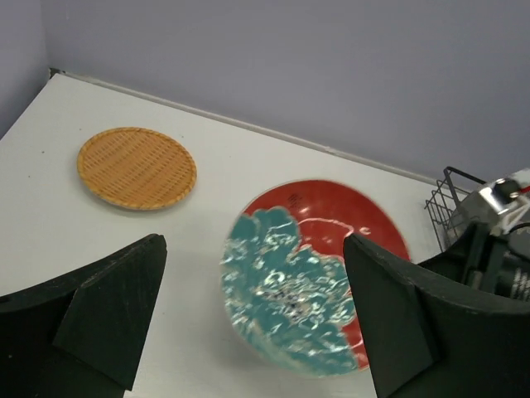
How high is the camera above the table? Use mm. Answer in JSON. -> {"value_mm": 404}
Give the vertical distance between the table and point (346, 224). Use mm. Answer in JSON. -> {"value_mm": 164}
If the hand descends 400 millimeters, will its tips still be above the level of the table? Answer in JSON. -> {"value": false}
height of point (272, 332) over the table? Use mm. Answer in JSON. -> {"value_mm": 95}
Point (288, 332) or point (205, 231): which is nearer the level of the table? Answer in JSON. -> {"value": "point (205, 231)"}
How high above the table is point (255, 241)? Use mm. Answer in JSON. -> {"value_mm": 124}
